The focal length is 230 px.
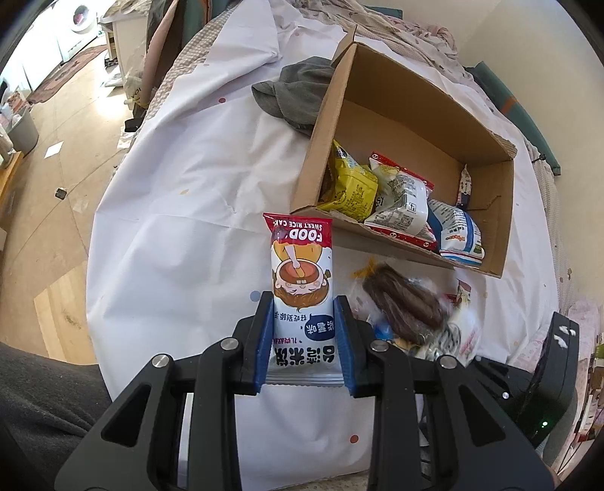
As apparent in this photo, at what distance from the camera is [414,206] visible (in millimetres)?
218

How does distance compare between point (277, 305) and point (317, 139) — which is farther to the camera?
point (317, 139)

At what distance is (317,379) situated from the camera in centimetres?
10.4

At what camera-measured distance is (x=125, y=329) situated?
0.515 feet

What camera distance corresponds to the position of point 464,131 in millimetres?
234

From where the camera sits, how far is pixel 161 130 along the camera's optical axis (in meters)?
0.221

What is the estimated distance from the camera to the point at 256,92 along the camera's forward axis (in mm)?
280

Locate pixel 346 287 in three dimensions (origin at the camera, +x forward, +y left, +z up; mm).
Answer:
(244, -46, -49)

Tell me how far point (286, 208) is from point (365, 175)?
9.3 centimetres

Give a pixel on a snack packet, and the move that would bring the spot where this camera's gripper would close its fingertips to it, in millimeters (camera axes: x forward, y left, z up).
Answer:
(300, 287), offset (-13, 1, 12)

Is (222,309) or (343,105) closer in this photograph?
(222,309)

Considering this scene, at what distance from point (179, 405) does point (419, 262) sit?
302 millimetres

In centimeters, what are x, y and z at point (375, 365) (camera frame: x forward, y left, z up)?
(7.2, -2.6, -4.4)

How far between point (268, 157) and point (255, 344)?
0.238 m

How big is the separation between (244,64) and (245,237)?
28.6cm

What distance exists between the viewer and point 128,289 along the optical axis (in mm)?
170

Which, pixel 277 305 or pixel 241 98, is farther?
pixel 241 98

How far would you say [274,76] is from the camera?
0.328m
